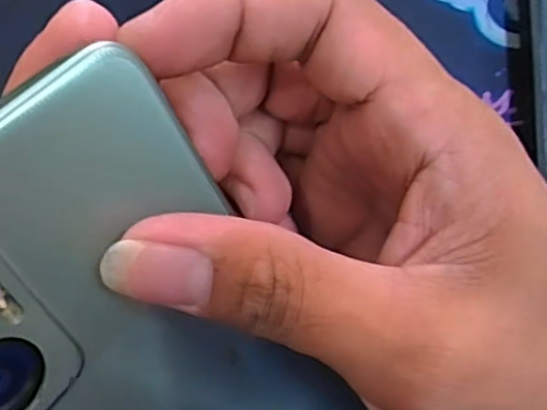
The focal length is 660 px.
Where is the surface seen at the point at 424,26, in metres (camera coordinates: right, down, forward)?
(0.064, -0.075, 0.274)

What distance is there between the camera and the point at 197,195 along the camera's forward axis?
0.147 meters

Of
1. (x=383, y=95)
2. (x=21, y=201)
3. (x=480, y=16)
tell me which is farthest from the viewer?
(x=480, y=16)

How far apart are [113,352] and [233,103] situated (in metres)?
0.066

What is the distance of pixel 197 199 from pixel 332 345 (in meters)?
0.044

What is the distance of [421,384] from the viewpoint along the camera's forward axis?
124mm

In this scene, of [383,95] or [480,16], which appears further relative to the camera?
[480,16]

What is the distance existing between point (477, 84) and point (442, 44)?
0.074ft

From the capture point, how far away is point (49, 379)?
5.14 inches

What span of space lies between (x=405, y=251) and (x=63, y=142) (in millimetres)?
75

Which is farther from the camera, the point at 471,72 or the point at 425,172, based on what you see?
the point at 471,72

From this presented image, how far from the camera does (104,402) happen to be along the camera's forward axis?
0.143 m

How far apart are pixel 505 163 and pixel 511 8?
16.5 cm

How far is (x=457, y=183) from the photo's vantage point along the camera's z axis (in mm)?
136

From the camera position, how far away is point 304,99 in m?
0.167

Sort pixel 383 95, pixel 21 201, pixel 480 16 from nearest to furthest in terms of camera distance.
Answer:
1. pixel 21 201
2. pixel 383 95
3. pixel 480 16

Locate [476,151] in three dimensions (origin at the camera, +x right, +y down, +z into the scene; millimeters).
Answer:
(43, -11, 137)

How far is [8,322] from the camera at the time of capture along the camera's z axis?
0.122m

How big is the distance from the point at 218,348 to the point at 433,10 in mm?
181

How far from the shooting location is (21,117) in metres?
0.117

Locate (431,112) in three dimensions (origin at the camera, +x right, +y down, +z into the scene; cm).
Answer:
(3.4, -2.0, 13.9)

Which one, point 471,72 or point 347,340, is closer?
point 347,340

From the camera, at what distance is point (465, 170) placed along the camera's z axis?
0.136 m
